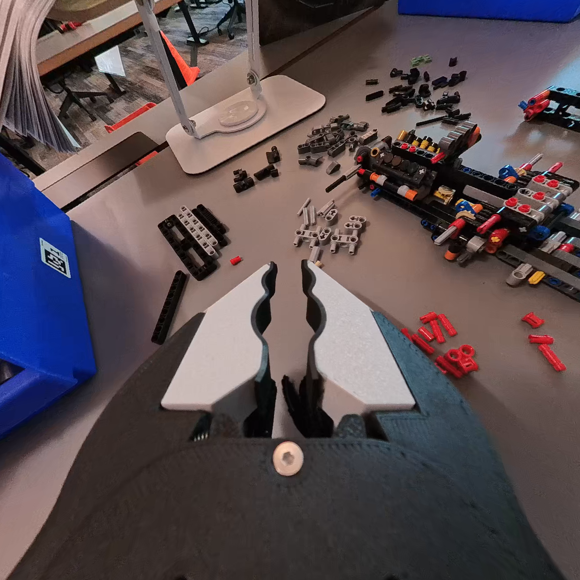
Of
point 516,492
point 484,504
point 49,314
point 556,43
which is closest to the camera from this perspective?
point 484,504

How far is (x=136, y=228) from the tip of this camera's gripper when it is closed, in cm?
24.6

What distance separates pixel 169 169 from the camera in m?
0.351

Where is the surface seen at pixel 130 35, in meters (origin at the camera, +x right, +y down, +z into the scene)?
(-0.856, -1.363, 1.302)

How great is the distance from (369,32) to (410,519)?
64.3cm

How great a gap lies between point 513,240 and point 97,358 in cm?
35.0

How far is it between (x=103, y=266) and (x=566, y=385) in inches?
15.73

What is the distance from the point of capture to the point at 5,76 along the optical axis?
0.650 feet

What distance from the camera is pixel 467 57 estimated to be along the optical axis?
1.062 ft

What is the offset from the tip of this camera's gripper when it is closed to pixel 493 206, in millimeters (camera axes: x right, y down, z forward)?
(148, -45, 25)

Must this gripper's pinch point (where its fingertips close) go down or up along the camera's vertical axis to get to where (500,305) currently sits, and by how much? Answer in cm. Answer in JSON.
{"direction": "down", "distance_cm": 2.6}

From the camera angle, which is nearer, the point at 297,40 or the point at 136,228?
the point at 136,228

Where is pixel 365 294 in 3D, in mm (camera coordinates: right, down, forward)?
(60, 3, 191)

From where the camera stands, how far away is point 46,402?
0.561 ft

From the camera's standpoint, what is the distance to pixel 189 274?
0.242m

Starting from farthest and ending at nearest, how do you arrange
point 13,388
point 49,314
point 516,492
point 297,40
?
point 297,40, point 49,314, point 13,388, point 516,492

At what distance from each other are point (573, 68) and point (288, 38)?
48.4cm

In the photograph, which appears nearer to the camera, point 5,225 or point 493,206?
point 493,206

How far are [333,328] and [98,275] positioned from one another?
0.968 feet

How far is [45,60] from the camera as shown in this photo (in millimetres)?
1046

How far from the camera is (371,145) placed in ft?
0.914

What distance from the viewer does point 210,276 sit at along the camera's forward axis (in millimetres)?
234

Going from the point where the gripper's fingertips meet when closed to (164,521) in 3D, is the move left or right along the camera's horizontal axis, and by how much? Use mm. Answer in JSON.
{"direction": "left", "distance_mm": 21}

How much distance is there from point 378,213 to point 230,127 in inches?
10.59

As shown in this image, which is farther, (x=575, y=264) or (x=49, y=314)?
(x=49, y=314)

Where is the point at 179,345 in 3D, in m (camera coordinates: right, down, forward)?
(-0.036, 0.018, 0.080)

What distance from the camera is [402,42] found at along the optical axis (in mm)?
385
